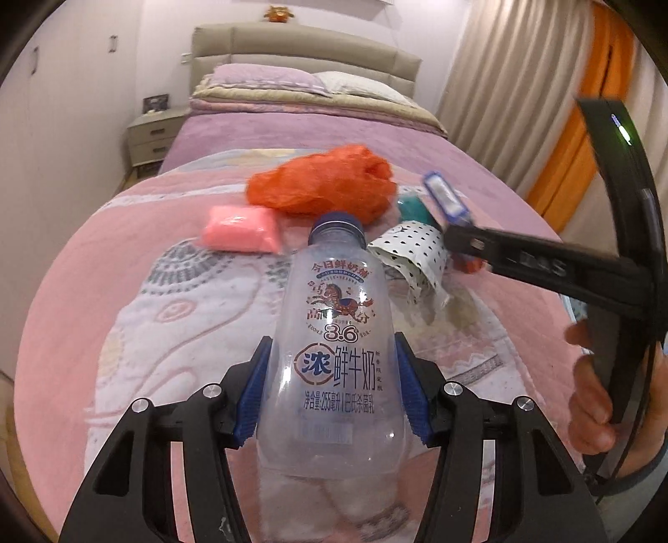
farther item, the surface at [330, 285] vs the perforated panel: no perforated panel in view
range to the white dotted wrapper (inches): 6.8
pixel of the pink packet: [240, 230]
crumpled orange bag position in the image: [326, 188]
